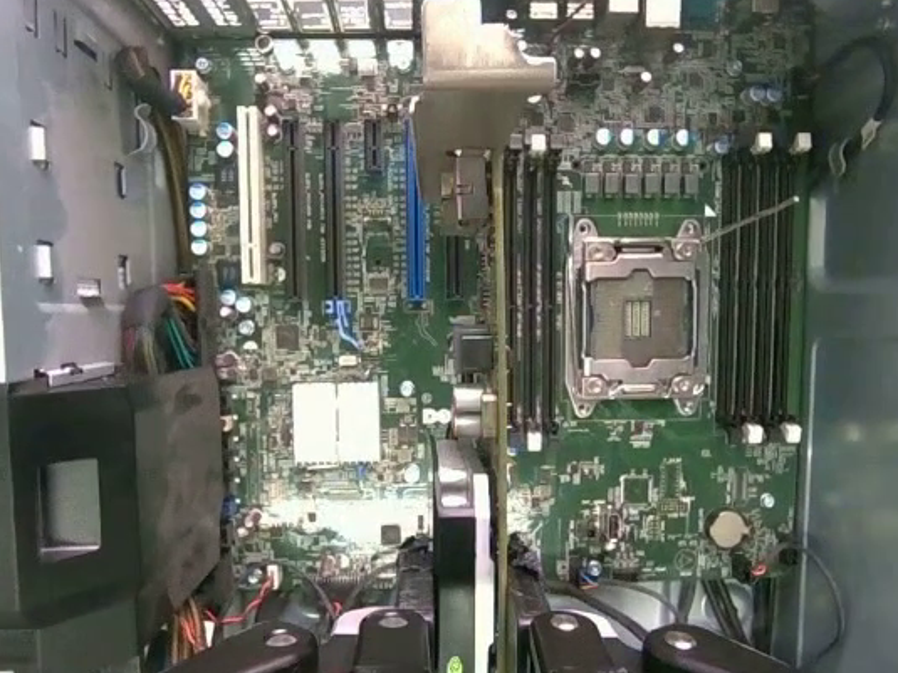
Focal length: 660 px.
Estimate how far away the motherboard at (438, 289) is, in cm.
34.5
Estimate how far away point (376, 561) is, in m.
0.353
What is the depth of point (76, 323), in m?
0.239
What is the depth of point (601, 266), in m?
0.339
